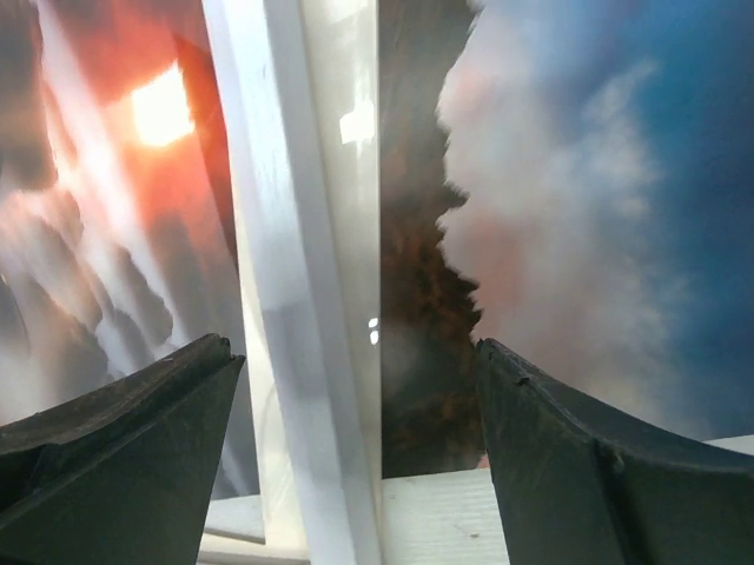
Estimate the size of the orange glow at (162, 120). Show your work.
Real size ≈ 2.1 cm
Edges: (153, 80), (168, 144)
Apparent size = √((168 − 153)² + (144 − 80)²) = 66 px
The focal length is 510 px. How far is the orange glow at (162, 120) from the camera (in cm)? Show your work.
Distance from the camera = focal length × real size ÷ apparent size = 510 × 2.1 ÷ 66 = 16.2 cm
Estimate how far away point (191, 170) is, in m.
0.17
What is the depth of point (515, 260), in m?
0.16
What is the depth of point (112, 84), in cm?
17.1
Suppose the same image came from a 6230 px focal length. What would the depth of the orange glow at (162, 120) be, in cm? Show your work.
Distance from the camera = focal length × real size ÷ apparent size = 6230 × 2.1 ÷ 66 = 198.2 cm
